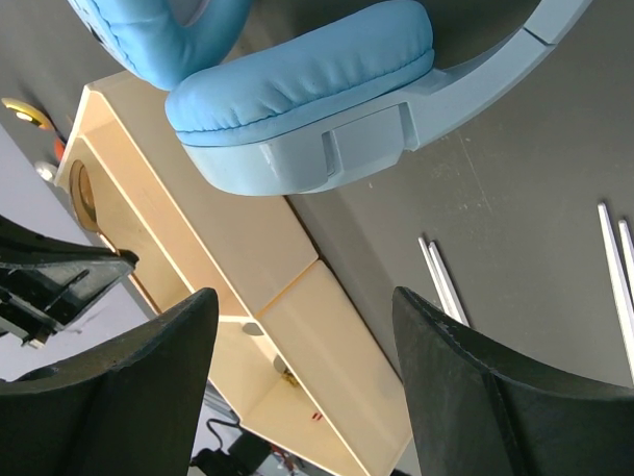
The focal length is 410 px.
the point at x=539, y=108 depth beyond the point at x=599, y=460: 108 mm
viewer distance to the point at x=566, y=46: 140 mm
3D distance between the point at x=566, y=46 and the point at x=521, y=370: 121 mm
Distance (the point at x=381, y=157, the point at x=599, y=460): 100 mm
